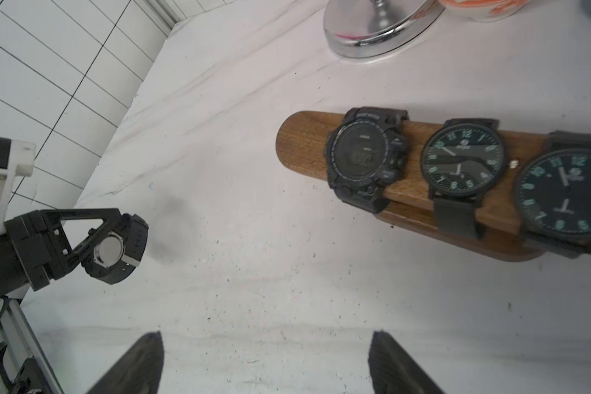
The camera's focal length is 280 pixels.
the watch at (368, 145) physical width: 53 mm.
the watch at (368, 145) depth (from camera): 187 mm.
